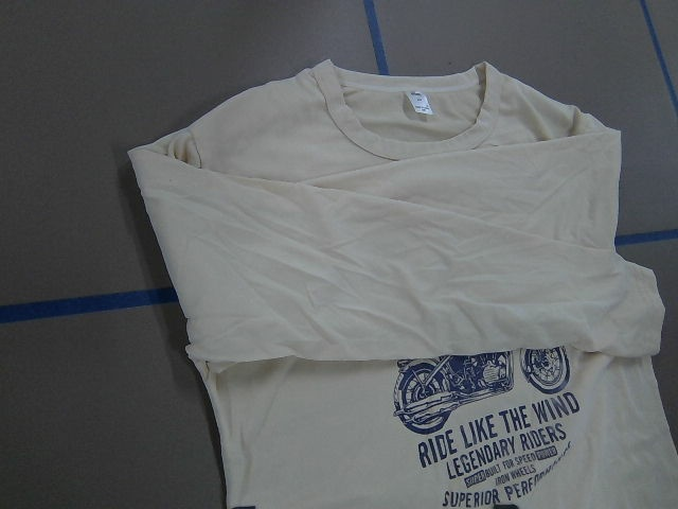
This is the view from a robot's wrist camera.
In this photo, of pixel 580,77 and pixel 382,451, the one closer to the camera is pixel 382,451.
Pixel 642,152 is farther from the camera than pixel 136,62 by 19.1 centimeters.
Pixel 194,311 has a depth from the camera of 30.8 centimeters.
From where the picture was taken, pixel 543,389 is about 41.4 centimeters away.
